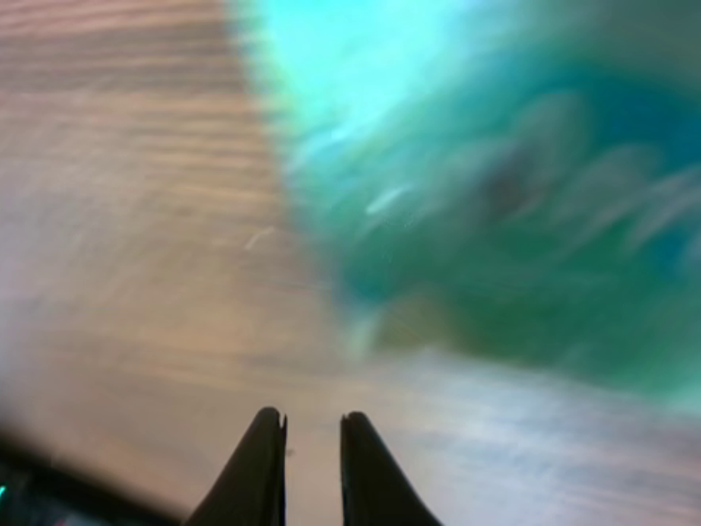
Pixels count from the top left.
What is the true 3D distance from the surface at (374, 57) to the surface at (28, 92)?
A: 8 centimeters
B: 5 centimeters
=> A
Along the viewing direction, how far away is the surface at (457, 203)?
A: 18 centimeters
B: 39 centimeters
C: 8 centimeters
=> C
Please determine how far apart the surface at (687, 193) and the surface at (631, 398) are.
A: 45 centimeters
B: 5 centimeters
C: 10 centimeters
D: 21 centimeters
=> B
